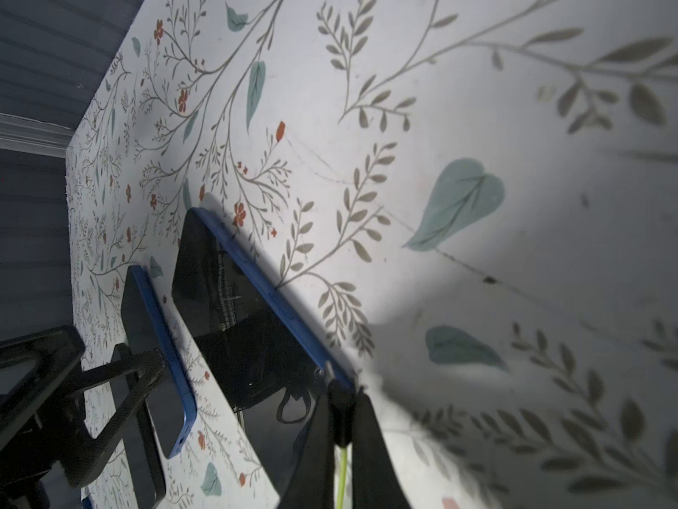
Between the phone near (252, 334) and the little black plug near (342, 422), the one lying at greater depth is the phone.
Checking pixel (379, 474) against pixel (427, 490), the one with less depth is pixel (379, 474).
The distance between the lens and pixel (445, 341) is 8.5cm.
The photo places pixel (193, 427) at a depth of 21.1cm.
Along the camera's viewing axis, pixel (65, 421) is 18.6cm out.
